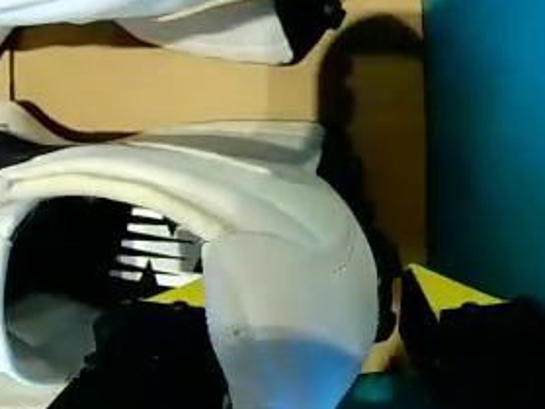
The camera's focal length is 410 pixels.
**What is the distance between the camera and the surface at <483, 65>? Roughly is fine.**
98 mm.

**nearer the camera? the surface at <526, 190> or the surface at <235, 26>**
The surface at <526, 190>.

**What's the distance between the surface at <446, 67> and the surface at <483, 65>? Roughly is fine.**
33 mm.

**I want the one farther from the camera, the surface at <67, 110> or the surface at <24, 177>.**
The surface at <67, 110>.

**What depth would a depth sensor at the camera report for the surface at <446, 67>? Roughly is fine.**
129 mm.

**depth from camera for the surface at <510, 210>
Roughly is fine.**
91 mm.

